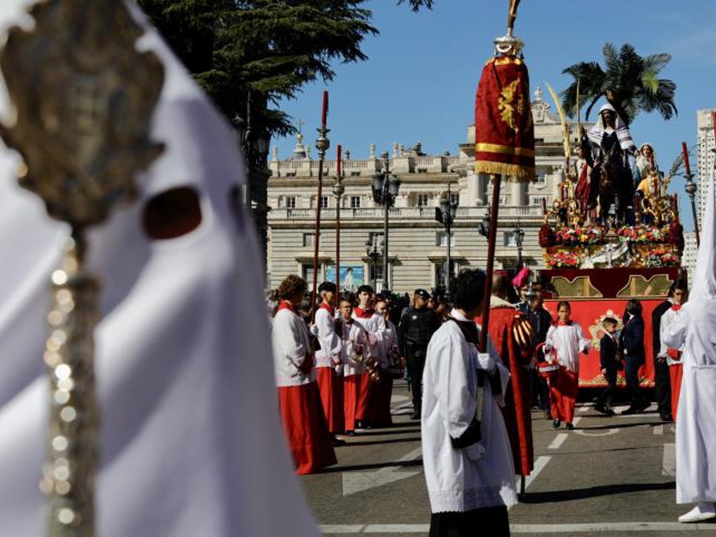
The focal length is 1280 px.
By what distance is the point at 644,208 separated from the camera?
24146 millimetres

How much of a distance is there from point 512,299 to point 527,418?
1007 millimetres

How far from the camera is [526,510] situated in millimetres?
10183

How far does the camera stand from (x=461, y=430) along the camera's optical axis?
6.57 metres

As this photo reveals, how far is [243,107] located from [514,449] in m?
11.6

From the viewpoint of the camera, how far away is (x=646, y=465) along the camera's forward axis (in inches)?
512

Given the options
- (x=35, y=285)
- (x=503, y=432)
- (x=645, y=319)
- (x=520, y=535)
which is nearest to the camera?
(x=35, y=285)

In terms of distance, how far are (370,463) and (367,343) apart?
15.0ft

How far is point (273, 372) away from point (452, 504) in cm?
487

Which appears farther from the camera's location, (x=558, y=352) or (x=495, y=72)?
(x=558, y=352)

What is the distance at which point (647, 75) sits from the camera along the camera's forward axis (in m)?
45.0

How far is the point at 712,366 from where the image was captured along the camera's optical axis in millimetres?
9796

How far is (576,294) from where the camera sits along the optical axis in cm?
2303

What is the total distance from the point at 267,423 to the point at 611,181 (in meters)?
22.9

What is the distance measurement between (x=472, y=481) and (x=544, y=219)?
18197 mm

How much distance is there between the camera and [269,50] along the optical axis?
20.8 meters

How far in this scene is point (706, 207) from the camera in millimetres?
10476

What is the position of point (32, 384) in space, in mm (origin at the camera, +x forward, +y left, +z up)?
(1665, 423, -151)

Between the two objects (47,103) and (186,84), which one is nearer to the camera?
(47,103)

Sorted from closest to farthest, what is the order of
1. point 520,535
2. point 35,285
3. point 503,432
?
point 35,285 → point 503,432 → point 520,535

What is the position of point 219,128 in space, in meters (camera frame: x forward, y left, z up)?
(1.76, 0.19, 0.19)

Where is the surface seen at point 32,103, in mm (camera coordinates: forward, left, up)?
(1174, 298, 151)

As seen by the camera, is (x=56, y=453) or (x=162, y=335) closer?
(x=56, y=453)
